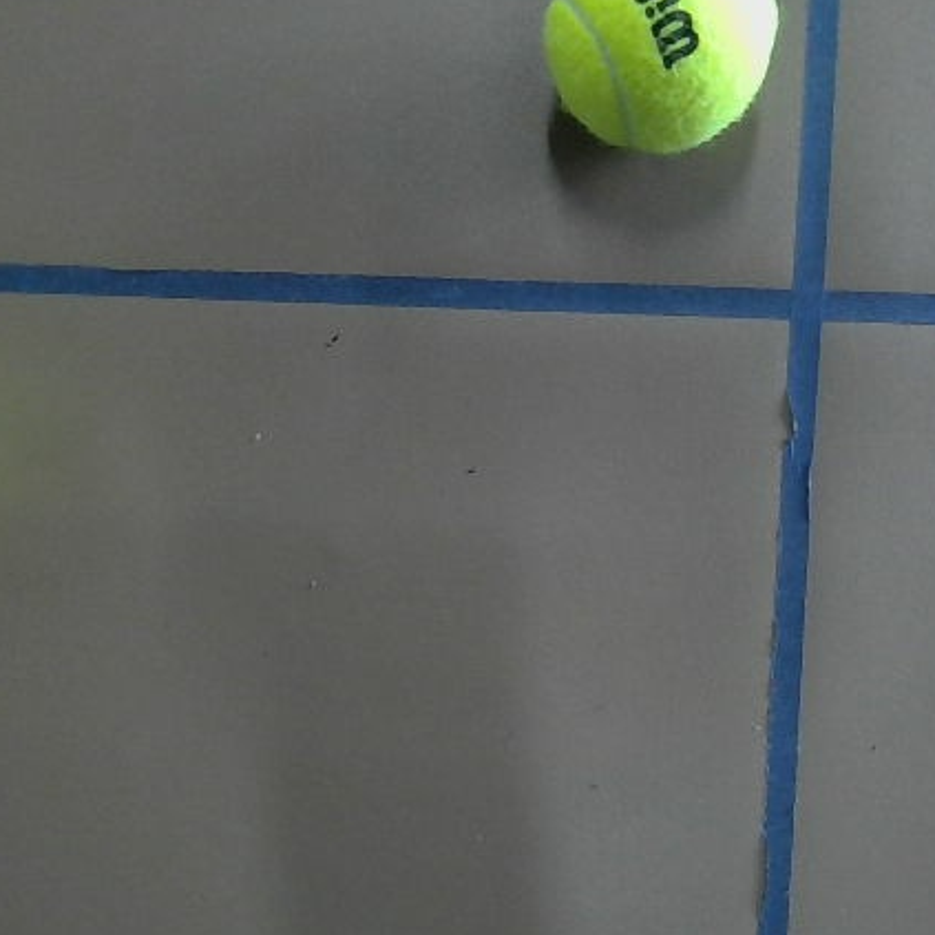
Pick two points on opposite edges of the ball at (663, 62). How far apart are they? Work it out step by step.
Real span ≈ 6.3 cm
Endpoints: (549, 62), (768, 62)
Span in the image = 768 − 549 = 219 px
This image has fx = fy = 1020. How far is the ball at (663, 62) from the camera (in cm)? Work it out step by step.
Distance = focal length × real span ÷ span in the image = 1020 × 6.3 ÷ 219 = 29.3 cm
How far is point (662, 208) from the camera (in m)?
0.34
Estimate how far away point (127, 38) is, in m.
0.35
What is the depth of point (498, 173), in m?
0.34
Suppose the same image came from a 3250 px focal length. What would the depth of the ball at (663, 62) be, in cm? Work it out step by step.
Distance = focal length × real span ÷ span in the image = 3250 × 6.3 ÷ 219 = 93.5 cm
